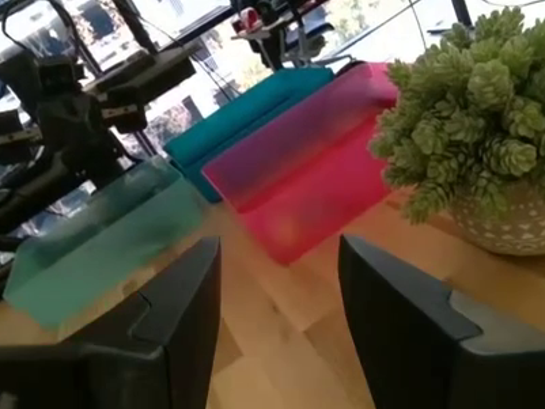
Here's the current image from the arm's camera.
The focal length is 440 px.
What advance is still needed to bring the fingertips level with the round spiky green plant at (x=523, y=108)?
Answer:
Roughly 4.9in ahead of the tips.
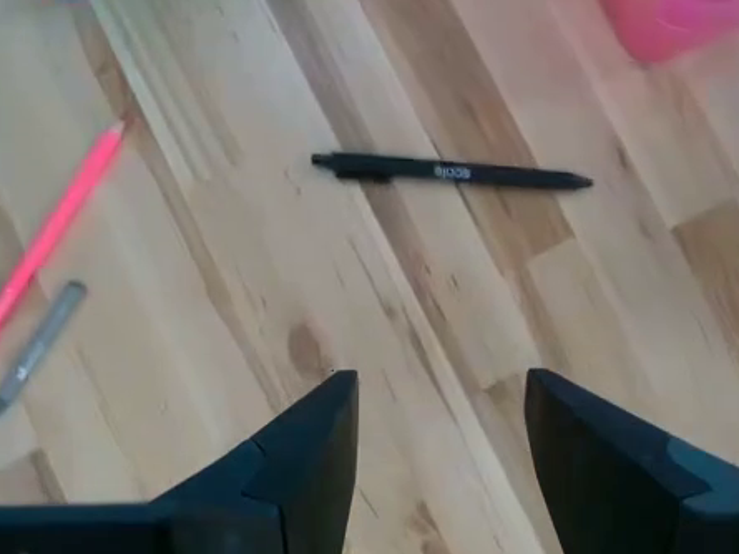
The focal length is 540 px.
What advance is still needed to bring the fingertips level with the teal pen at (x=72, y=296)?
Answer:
Roughly 7.0in ahead of the tips.
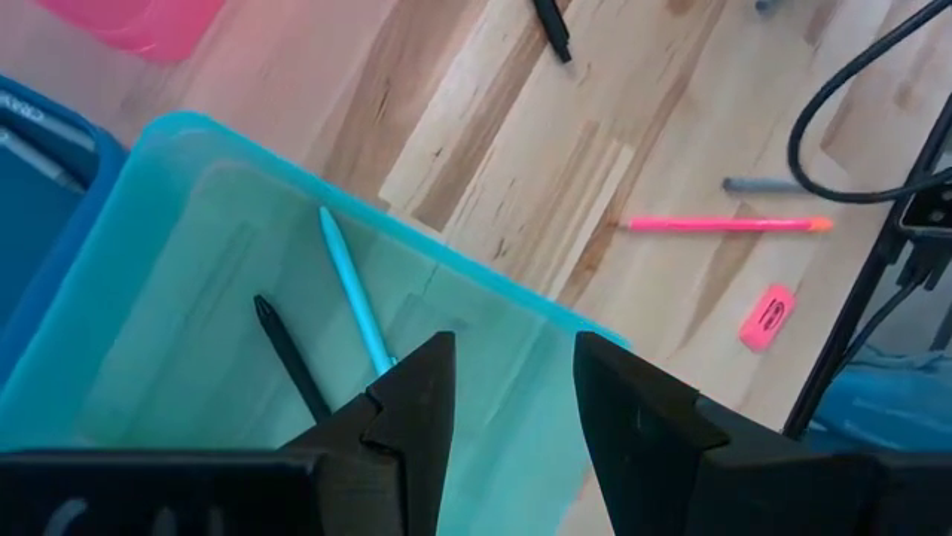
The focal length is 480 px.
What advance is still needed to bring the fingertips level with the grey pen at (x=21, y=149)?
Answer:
Roughly 5.4in ahead of the tips.
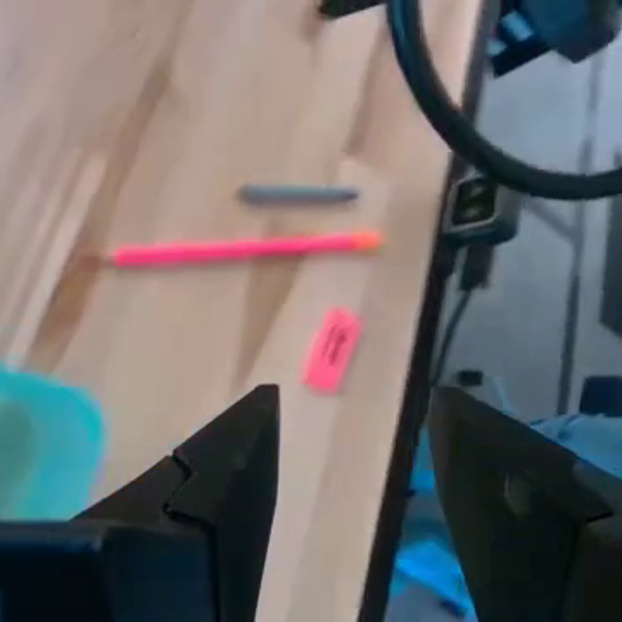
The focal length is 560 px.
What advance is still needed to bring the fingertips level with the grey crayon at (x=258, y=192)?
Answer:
Roughly 9.4in ahead of the tips.
